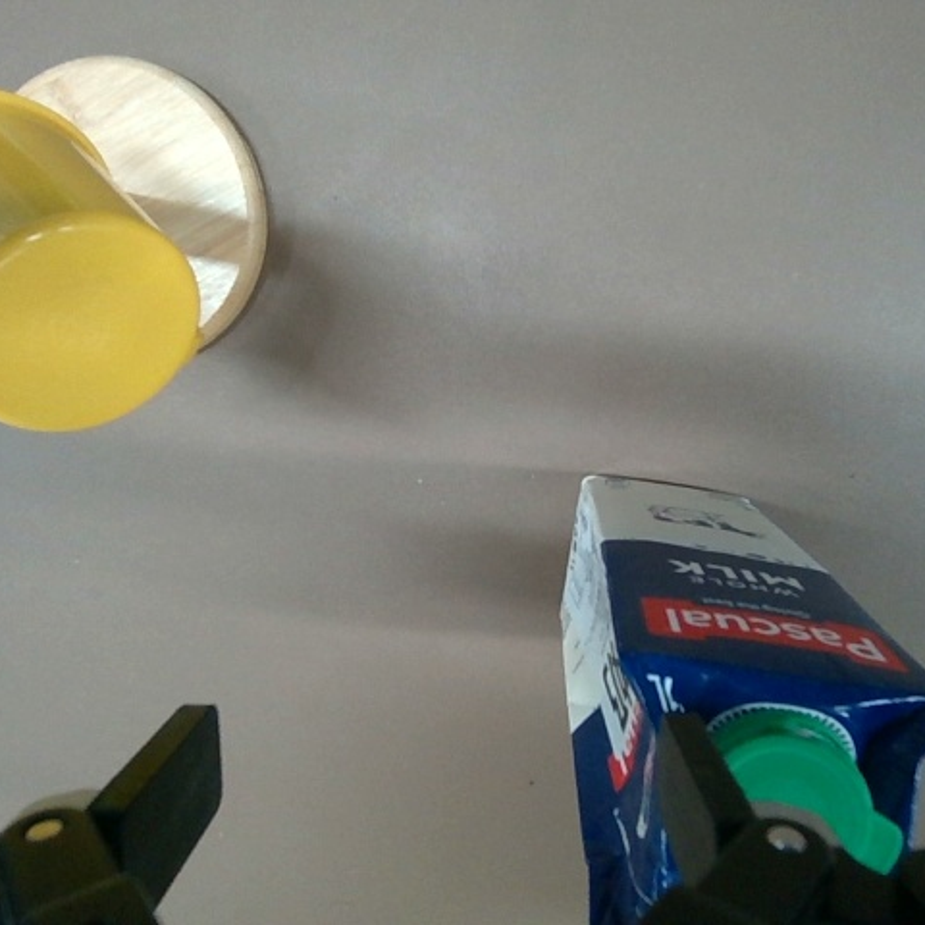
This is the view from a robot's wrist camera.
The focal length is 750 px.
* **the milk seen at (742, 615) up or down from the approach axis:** up
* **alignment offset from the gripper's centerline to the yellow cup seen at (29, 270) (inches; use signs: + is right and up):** -4, 4
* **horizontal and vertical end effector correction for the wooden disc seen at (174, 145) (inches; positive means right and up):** -5, 7
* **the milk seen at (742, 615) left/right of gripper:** right
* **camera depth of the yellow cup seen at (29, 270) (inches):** 7
